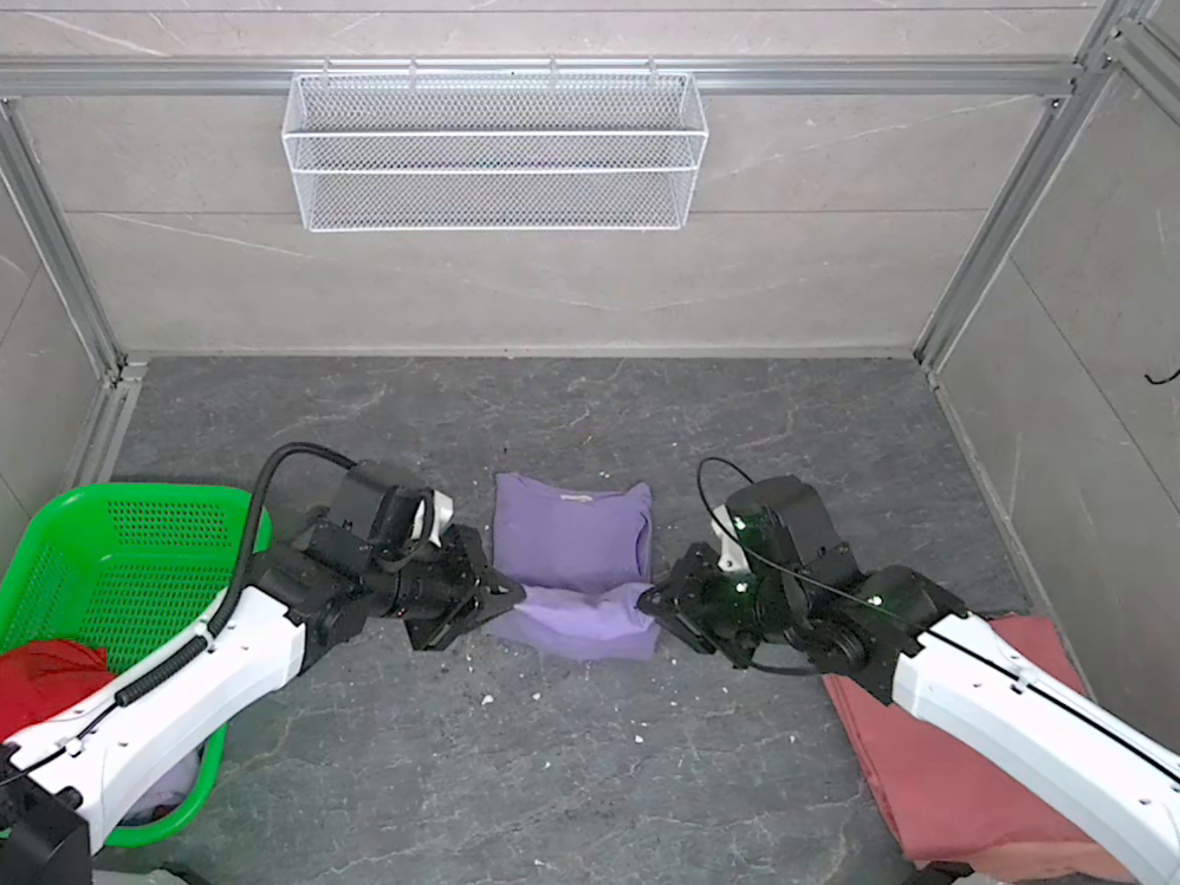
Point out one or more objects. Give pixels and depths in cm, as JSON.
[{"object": "white wire mesh shelf", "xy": [647, 154], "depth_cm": 90.3}]
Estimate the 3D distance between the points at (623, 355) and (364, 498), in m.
0.692
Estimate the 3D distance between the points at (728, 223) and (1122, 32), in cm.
42.8
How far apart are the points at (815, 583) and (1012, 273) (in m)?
0.722
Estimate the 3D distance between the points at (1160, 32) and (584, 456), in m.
0.742
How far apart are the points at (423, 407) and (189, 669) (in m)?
0.691
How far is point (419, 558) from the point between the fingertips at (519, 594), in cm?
13.1
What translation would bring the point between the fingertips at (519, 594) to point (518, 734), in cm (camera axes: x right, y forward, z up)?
0.3, 9.5, -16.2
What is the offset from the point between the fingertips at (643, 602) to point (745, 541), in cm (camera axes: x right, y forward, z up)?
4.5, -16.5, 7.8
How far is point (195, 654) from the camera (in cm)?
52.1
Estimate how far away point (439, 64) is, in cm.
92.8
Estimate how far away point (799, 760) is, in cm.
87.1
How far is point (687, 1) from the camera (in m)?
0.885
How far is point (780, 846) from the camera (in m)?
0.821
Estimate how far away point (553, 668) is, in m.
0.932
